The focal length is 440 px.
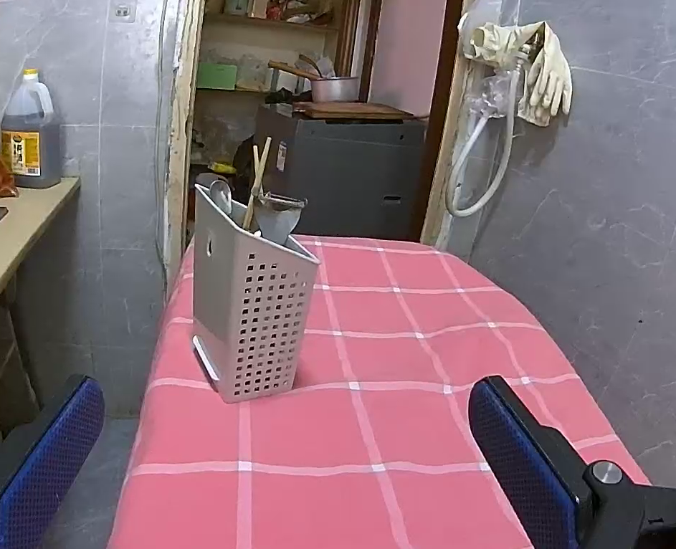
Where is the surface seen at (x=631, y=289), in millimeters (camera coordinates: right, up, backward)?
(590, -38, -743)

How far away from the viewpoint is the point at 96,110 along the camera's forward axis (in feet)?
2.616

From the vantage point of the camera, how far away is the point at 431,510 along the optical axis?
0.290m

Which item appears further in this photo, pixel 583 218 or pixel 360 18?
pixel 360 18

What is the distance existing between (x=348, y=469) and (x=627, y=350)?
0.719 metres

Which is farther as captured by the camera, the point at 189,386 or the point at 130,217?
the point at 130,217

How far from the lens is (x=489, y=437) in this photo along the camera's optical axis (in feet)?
0.328

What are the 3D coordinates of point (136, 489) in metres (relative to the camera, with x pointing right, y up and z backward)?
(-0.137, -0.155, -0.262)

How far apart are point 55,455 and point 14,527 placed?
0.022 meters

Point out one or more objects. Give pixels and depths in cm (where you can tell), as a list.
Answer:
- bench (365,505): 28.5 cm
- metal spoon (220,192)

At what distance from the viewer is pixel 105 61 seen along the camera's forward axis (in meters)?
0.755

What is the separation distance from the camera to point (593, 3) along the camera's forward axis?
731 mm

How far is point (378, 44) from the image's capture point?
73.48 inches

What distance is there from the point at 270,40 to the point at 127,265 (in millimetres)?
1562

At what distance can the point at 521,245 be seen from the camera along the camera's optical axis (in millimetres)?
1057

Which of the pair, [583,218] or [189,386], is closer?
[189,386]

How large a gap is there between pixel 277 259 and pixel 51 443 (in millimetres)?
257

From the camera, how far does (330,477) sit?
1.002 ft
